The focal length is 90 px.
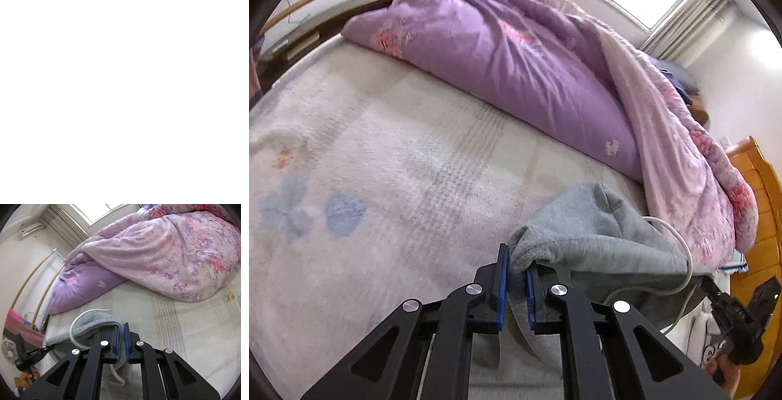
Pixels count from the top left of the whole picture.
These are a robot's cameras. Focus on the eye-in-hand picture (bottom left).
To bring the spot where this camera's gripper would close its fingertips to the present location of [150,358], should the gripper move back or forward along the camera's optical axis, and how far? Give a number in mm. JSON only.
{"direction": "back", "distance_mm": 71}

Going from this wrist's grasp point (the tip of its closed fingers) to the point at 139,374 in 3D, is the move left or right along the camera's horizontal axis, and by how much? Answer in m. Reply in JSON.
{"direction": "right", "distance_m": 0.048}

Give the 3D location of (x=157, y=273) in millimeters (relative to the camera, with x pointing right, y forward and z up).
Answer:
(129, 291, 98)

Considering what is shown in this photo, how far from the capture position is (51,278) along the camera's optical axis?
1.743 m

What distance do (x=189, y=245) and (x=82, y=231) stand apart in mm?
2911

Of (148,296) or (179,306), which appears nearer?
(179,306)

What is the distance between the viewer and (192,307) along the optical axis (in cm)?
20.4

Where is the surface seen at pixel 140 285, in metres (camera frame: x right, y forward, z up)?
(0.081, 0.361, 0.067)

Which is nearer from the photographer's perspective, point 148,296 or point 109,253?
point 148,296

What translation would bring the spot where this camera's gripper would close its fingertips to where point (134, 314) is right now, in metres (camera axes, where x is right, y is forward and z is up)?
(0.046, 0.182, -0.004)

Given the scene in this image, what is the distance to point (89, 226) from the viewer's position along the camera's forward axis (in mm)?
1961

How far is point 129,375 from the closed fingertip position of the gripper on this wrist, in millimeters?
169

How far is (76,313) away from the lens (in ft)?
1.684

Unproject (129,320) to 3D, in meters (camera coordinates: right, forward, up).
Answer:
(0.031, 0.306, -0.063)

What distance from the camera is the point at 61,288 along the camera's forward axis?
2.091 ft

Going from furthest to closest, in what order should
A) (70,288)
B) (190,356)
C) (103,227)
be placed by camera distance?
(103,227) > (70,288) > (190,356)

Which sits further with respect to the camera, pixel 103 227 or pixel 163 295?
pixel 103 227

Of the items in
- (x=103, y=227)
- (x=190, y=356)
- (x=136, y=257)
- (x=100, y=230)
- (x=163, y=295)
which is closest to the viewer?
(x=190, y=356)

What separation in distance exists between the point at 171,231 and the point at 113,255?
29.3 cm

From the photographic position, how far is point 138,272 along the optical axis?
1.095 feet

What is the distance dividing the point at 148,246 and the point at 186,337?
33.5cm

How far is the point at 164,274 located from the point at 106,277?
0.916 feet

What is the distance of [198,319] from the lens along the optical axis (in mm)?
178

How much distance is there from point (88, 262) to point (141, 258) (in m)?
0.430

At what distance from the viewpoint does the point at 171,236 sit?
0.834 feet

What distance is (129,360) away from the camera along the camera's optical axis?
0.066m

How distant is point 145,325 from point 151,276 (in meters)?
0.166
